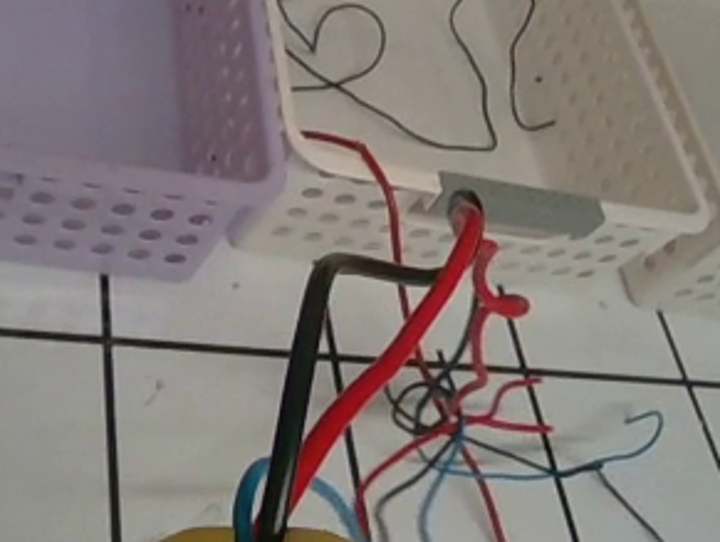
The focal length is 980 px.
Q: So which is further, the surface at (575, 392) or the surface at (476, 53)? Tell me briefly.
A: The farther one is the surface at (476, 53).
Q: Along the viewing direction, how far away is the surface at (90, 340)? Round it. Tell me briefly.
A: The camera is 0.37 m from the surface at (90, 340).
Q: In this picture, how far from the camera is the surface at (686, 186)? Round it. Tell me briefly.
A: Around 0.47 m.
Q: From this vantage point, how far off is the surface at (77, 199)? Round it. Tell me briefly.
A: It's roughly 0.34 m from the lens.
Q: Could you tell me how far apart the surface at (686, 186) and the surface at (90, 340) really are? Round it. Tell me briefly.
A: Somewhere around 0.28 m.
